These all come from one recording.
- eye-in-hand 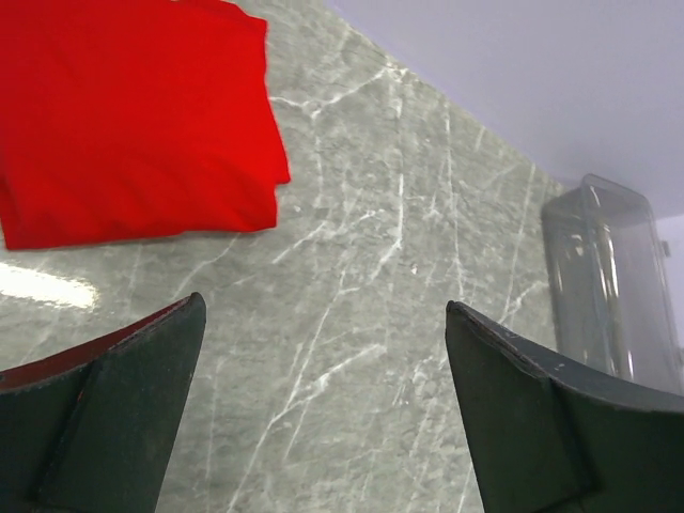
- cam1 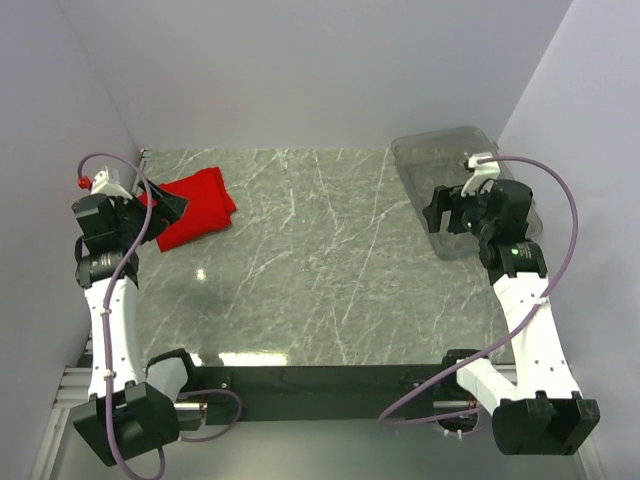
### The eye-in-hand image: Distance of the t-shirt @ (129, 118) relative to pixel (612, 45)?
22 in

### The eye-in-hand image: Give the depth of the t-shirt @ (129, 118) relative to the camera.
13 in

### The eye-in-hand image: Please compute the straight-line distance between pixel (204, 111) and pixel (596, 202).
29 in

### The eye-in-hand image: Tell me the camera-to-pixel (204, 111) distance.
15 in

